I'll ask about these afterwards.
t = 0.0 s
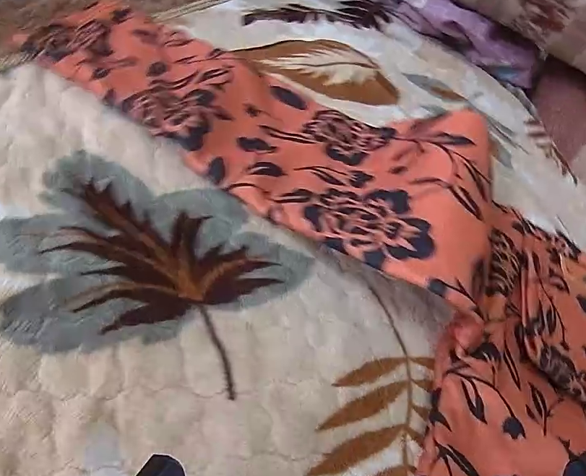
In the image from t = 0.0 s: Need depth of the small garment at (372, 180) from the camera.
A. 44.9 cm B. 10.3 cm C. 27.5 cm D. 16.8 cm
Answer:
C
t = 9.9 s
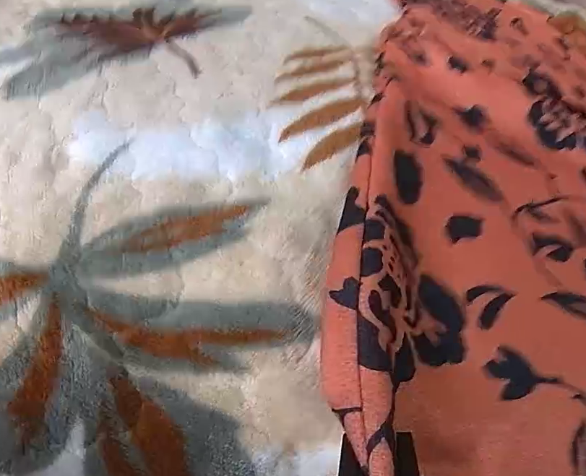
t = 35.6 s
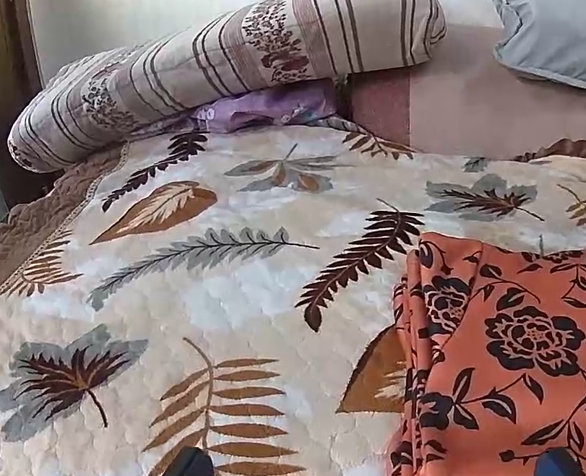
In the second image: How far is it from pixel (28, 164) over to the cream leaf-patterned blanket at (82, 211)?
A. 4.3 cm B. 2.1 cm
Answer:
A
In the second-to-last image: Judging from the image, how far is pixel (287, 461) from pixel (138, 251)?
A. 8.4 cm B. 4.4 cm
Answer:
A
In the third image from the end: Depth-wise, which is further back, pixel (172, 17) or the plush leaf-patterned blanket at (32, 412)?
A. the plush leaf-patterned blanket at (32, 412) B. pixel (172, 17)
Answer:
B
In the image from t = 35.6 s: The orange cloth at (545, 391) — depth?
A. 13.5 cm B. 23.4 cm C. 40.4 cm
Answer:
B
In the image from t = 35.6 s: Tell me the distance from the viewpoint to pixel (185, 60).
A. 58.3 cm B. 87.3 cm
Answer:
A
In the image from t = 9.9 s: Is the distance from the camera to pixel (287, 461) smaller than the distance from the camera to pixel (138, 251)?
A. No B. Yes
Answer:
B
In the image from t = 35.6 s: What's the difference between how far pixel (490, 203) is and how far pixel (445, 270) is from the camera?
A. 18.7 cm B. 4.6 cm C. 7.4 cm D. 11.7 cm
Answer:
A
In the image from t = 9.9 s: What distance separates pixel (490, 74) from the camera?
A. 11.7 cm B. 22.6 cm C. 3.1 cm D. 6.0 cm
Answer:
B
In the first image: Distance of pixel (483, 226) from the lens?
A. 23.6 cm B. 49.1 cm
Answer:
A
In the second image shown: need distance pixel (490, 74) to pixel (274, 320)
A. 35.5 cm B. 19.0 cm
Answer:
B
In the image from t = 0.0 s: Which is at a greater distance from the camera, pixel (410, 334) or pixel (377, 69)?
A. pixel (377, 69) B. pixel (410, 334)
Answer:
A
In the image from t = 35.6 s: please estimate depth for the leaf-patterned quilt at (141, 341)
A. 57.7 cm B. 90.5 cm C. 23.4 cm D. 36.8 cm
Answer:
D
